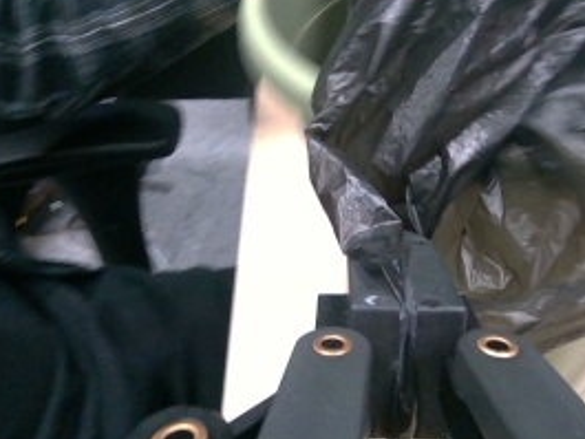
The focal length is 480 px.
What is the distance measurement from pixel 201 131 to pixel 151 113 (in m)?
1.197

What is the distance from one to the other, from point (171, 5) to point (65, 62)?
0.099 m

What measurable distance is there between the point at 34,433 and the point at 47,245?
4.063 feet

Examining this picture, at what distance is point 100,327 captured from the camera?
0.414 meters

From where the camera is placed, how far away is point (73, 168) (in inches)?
19.67

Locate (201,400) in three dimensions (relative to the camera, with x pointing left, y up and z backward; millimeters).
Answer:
(74, -151, -404)

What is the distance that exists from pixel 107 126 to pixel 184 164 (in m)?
1.085

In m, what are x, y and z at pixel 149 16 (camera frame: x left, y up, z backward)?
(0.112, 0.160, -0.392)

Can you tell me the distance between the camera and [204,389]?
40.7 centimetres

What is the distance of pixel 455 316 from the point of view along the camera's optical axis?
74 mm

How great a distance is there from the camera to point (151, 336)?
0.421 m

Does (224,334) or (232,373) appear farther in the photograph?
(224,334)

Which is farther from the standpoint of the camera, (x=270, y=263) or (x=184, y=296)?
(x=184, y=296)

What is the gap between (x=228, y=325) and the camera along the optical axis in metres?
0.424

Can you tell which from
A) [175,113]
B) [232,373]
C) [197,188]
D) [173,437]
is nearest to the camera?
[173,437]

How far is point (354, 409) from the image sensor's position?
0.056 metres

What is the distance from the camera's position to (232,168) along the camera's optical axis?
1.520m

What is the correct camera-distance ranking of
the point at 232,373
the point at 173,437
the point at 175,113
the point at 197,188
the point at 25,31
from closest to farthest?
the point at 173,437, the point at 232,373, the point at 25,31, the point at 175,113, the point at 197,188

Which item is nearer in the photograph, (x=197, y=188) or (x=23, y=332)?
(x=23, y=332)

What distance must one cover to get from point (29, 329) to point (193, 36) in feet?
0.868

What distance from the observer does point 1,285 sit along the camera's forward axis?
39.8cm

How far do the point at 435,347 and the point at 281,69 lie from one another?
7.5 cm

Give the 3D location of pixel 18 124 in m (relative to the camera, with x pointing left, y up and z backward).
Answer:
(0.239, 0.083, -0.446)
